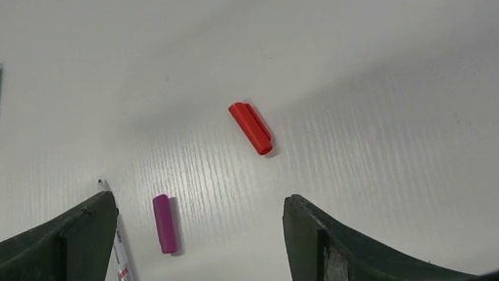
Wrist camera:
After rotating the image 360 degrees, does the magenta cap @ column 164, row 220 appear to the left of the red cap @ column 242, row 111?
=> yes
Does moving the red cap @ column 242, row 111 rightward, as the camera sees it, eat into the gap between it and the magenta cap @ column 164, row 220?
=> no
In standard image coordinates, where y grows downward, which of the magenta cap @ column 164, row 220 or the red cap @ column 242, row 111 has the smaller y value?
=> the red cap
